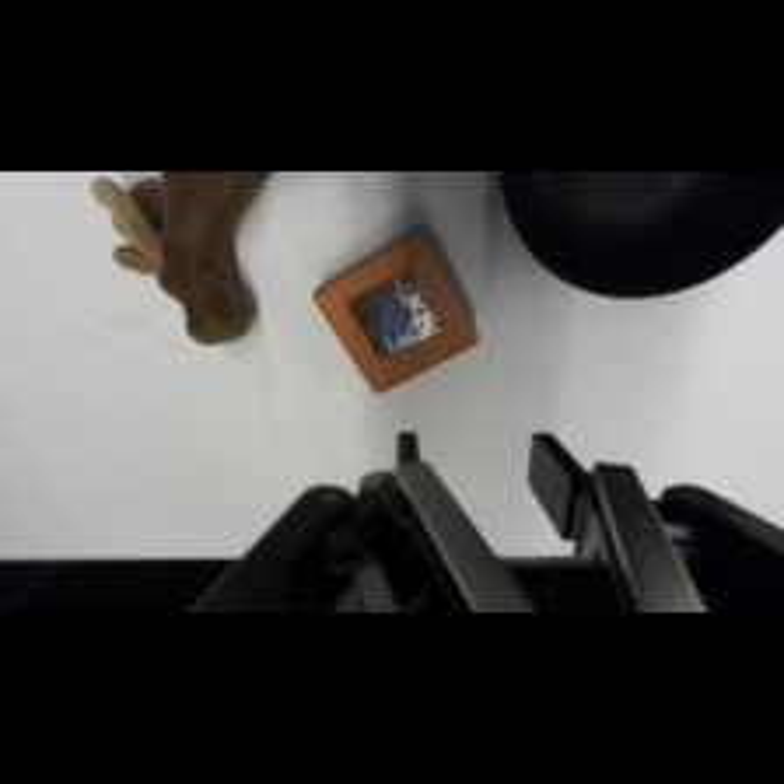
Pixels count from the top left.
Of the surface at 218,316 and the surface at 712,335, the surface at 712,335 is lower.
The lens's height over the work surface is 33.7 cm.
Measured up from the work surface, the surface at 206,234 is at 4.4 cm.
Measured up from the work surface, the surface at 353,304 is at 3.7 cm.
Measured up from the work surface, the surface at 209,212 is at 4.8 cm.
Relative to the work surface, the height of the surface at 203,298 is 5.1 cm.
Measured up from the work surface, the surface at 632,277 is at 4.2 cm.
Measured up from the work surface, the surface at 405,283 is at 3.6 cm.
